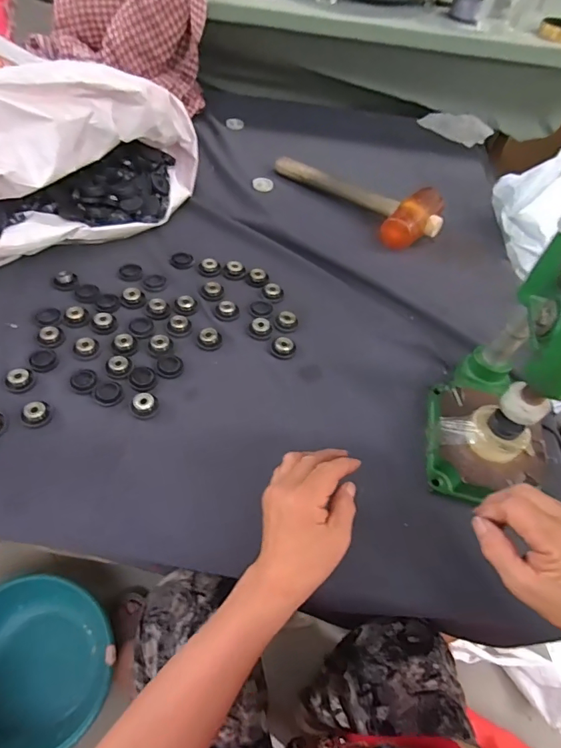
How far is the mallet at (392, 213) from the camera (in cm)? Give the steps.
Opposite edges: (272, 169), (443, 205)
True size ≈ 28.6 cm
Size in the image = √((443 - 272)² + (205 - 169)²) = 175 px
Focal length ≈ 460 px
Distance = focal length · true size / size in the image = 460 · 28.6 / 175 = 75.2 cm
